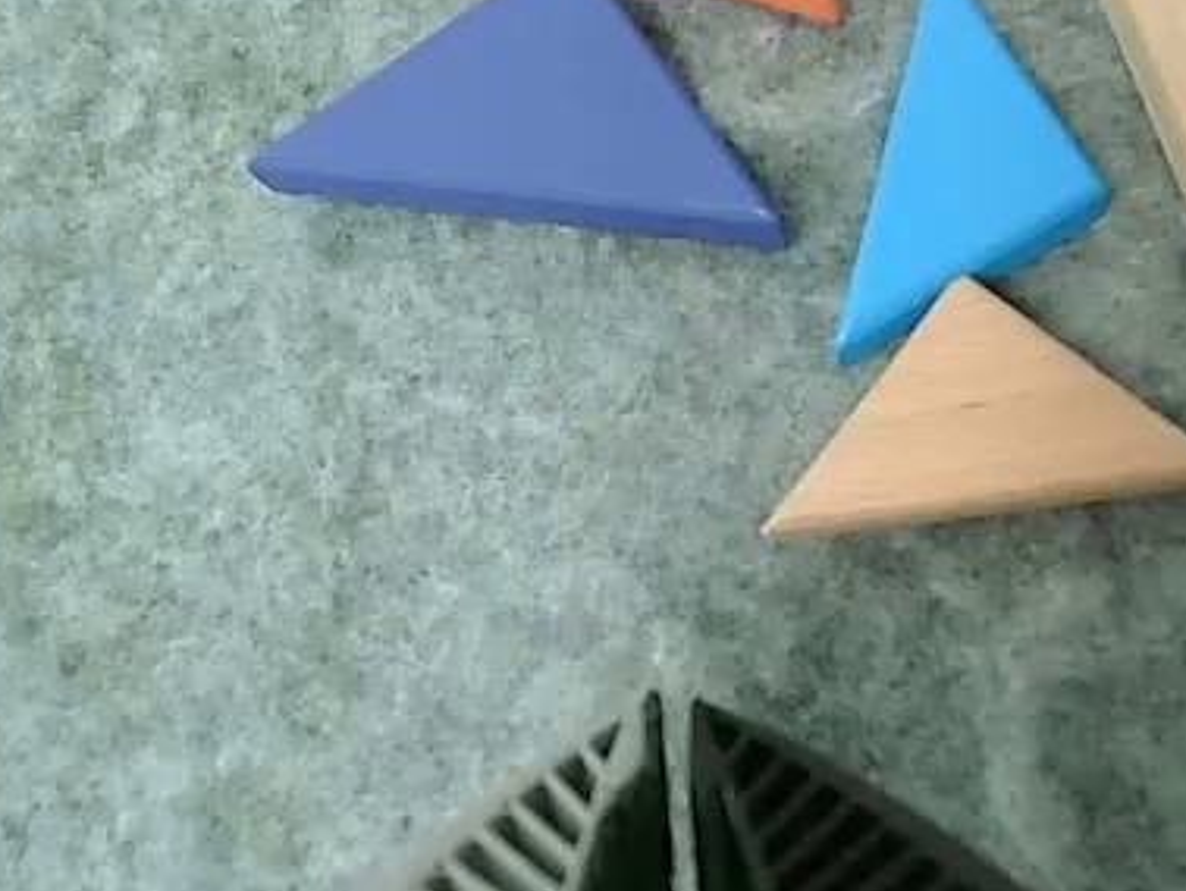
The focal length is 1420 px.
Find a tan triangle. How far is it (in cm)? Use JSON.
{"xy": [986, 418], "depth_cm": 14.4}
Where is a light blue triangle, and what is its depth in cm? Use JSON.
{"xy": [986, 183], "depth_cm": 15.2}
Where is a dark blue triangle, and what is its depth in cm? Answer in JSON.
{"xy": [534, 108], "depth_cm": 16.1}
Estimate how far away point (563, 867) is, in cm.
10.4
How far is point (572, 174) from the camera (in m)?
0.156
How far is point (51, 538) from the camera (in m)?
0.168
